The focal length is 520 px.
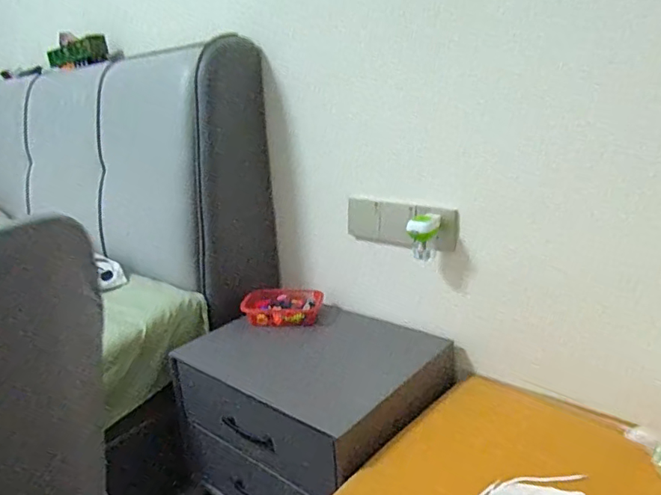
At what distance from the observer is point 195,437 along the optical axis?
109.4 cm

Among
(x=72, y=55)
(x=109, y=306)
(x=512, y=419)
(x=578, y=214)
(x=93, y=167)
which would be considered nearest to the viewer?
(x=512, y=419)

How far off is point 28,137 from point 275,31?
0.993m

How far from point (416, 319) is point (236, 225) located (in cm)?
46.5

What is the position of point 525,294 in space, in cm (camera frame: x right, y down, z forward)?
(39.4, 9.6, 108.1)

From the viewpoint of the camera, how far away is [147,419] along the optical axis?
106.8 centimetres

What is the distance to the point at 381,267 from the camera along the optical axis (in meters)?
1.181

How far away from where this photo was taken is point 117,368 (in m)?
1.031

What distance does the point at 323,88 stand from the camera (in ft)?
4.075

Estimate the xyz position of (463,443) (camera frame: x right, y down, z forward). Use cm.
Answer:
(21.9, 32.3, 87.3)

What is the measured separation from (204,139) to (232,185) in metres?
0.123

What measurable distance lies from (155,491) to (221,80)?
0.901 meters

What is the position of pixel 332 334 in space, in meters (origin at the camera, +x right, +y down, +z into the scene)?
(0.005, 0.214, 1.270)

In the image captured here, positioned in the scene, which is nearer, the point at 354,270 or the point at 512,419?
the point at 512,419

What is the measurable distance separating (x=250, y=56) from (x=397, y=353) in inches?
31.02

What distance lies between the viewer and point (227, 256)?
1.207m

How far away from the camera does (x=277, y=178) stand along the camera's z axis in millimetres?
1284

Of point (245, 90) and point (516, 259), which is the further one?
point (245, 90)

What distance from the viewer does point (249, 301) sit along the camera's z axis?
117.7 centimetres

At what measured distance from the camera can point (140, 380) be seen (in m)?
1.073

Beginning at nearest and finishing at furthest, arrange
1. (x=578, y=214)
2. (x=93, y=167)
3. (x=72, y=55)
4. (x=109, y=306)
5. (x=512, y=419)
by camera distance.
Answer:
(x=512, y=419) < (x=578, y=214) < (x=109, y=306) < (x=72, y=55) < (x=93, y=167)

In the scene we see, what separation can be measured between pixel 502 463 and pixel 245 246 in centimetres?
70.4

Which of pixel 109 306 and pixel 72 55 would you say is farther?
pixel 72 55
